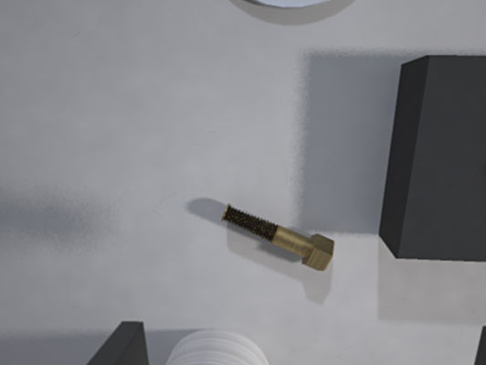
Ignoring left-right and up-down, how far ahead of the fingers along the approach axis is the bolt? Report lengths in centimeters. Round it. Answer: Approximately 9cm
How far forward is the point at (322, 354), measured from the fingertips along where the gripper points? Report lengths in centimeters. Round it. Answer: Approximately 10cm
Which way should I jog the tool to line it up with the point at (326, 91), left or right? Answer: Right
How far across, left or right, is the point at (322, 354) from the jaws? Report lengths in centimeters. Round it. Answer: 2cm right
